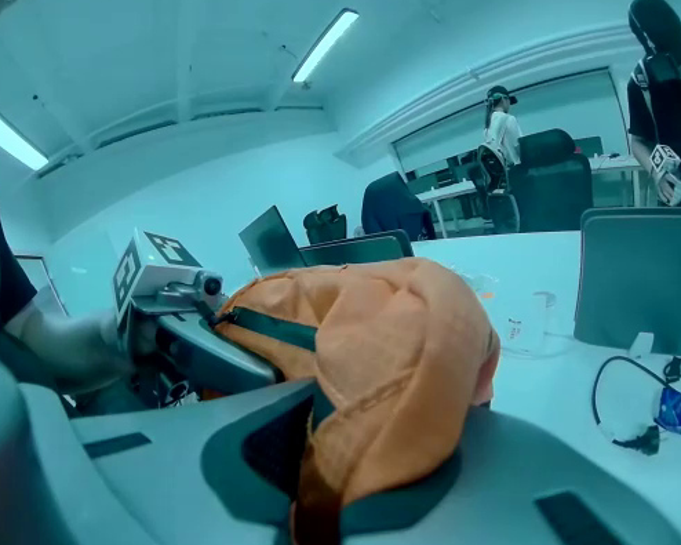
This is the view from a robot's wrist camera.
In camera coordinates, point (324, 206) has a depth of 3.22 meters.
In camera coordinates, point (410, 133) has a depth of 2.94 meters.
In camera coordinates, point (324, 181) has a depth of 3.26 meters.
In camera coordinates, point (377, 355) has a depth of 0.08 meters.
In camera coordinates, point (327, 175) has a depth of 3.29 meters.
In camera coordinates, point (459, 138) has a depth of 2.49 meters.
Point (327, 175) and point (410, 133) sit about 1.55 meters from each other.
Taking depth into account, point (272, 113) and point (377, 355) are 4.04 meters apart.
